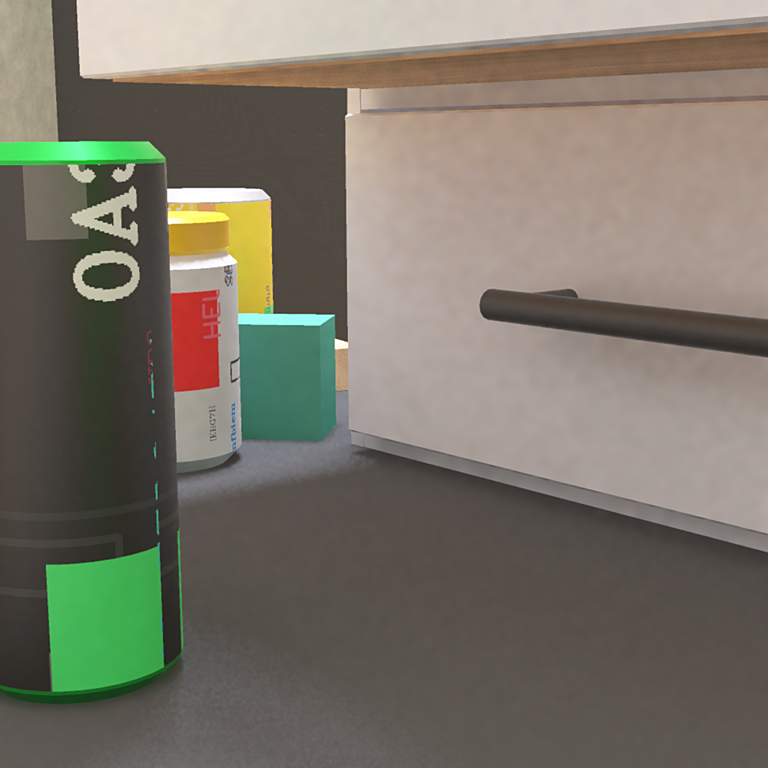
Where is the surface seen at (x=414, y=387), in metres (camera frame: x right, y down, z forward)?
(0.012, 0.001, 0.543)

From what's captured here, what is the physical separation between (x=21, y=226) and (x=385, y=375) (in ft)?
0.898

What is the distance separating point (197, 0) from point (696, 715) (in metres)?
0.258

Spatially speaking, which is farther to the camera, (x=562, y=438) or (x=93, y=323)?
(x=562, y=438)

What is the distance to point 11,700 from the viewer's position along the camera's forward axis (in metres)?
0.324

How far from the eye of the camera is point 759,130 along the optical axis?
0.407 metres

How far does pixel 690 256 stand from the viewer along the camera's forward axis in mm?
432

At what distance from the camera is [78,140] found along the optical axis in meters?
4.587

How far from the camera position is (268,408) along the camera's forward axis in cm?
60.5

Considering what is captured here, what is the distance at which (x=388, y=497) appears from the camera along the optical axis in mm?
508

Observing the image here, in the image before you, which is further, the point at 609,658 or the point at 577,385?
the point at 577,385

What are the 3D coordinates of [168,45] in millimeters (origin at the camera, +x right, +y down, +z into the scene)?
(-70, -109, 429)

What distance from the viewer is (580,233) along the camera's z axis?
0.466 m

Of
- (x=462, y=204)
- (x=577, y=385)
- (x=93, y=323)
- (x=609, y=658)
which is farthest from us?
(x=462, y=204)

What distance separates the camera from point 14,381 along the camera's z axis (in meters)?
0.304

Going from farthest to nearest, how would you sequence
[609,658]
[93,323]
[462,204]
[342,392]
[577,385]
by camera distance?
[342,392] > [462,204] > [577,385] > [609,658] > [93,323]

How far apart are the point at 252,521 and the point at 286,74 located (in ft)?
0.514

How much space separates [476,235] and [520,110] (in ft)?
0.167

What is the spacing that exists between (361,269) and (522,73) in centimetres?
14.3

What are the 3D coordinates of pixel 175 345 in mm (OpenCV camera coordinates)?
(-83, -16, 531)

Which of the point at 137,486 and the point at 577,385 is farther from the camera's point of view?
the point at 577,385

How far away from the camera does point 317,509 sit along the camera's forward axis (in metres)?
0.491

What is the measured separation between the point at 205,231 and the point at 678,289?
197mm
